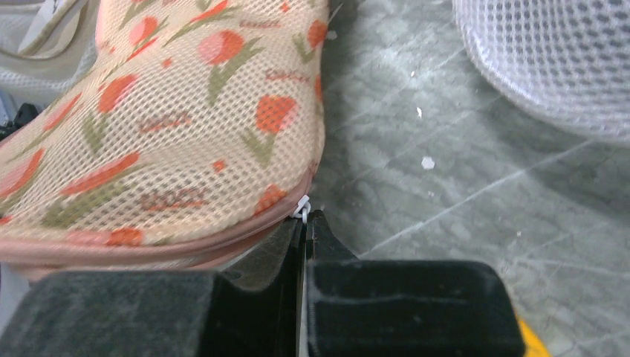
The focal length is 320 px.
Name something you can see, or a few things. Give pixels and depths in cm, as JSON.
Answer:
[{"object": "bag", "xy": [163, 126], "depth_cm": 13.3}]

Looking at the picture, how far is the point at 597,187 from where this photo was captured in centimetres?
14.1

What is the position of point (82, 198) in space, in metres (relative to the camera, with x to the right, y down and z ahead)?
(-0.083, 0.008, 0.110)

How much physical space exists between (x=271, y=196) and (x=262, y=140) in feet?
0.079

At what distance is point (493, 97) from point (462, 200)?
0.056 meters

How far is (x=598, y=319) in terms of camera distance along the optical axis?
0.437 feet

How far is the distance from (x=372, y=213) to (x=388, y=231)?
14 mm

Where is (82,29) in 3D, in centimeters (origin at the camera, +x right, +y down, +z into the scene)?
(-21.9, -13.5, 29.2)

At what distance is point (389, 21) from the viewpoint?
0.202 m

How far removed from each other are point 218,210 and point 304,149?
4.2 cm

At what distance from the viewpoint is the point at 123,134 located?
0.439 feet

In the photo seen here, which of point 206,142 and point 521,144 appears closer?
point 206,142

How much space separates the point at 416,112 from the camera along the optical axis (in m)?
0.184

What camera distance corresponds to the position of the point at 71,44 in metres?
0.294

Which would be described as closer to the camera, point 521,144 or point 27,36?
point 521,144

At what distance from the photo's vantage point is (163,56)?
6.04 inches

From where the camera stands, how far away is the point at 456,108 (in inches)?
6.87

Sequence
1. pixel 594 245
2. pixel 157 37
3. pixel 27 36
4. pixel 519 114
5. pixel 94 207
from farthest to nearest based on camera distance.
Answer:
1. pixel 27 36
2. pixel 157 37
3. pixel 519 114
4. pixel 594 245
5. pixel 94 207
